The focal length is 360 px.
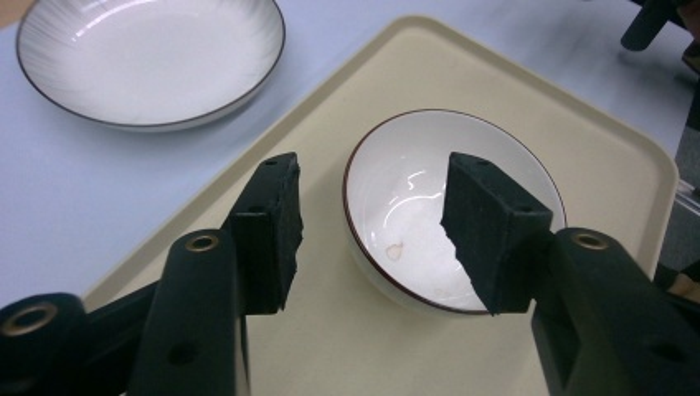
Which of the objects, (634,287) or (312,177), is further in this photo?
(312,177)

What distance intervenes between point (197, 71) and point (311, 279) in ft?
0.625

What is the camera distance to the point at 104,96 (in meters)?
0.255

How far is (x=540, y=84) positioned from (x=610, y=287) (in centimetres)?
30.8

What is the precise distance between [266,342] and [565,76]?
350mm

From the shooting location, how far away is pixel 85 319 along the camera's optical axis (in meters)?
0.062

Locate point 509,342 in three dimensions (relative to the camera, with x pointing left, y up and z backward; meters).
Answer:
(-0.097, -0.088, -0.217)

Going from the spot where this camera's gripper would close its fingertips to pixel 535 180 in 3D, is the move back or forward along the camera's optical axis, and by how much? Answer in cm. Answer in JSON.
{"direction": "forward", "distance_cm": 9.1}

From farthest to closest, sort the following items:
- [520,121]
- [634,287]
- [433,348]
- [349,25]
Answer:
[349,25], [520,121], [433,348], [634,287]

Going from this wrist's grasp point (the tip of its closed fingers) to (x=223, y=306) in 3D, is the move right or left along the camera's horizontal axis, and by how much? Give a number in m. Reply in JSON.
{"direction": "left", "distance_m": 0.026}

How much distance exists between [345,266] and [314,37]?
215mm

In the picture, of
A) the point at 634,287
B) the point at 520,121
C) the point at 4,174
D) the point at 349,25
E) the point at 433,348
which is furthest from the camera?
the point at 349,25

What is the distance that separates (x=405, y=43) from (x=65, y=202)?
0.964 feet

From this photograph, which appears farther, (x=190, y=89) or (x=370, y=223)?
(x=190, y=89)

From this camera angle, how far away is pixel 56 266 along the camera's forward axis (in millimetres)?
209

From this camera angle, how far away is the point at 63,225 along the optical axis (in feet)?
0.722

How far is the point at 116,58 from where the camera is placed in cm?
27.8

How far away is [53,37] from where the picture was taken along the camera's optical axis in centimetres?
26.2

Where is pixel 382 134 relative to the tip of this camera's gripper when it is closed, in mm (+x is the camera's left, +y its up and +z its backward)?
(-13, 32, -96)

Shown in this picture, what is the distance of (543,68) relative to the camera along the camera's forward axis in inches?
13.49

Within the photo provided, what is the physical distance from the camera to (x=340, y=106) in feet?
0.942

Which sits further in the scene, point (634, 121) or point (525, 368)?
point (634, 121)

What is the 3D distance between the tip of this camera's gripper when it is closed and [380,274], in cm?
6.7

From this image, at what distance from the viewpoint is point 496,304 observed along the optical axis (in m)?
0.085

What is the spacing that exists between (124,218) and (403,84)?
233 mm

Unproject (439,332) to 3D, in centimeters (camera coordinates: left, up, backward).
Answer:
(-5.4, -8.1, -21.5)

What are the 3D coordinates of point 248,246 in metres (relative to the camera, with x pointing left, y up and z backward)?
(0.023, -0.011, -0.081)
